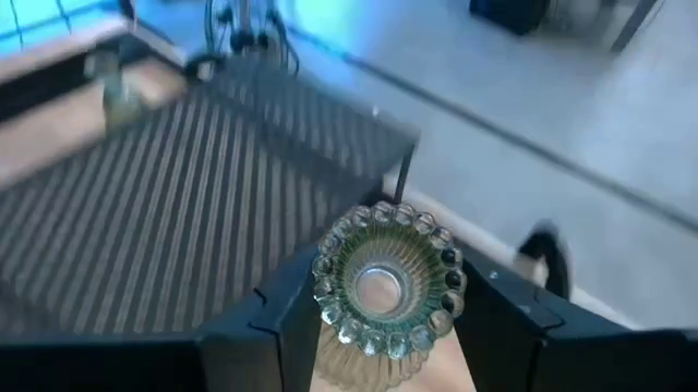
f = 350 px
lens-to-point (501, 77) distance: 2069 mm.
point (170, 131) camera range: 304 mm.
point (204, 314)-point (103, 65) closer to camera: Point (204, 314).
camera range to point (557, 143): 1758 mm.
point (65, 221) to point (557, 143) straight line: 1958 mm.
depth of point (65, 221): 244 mm.
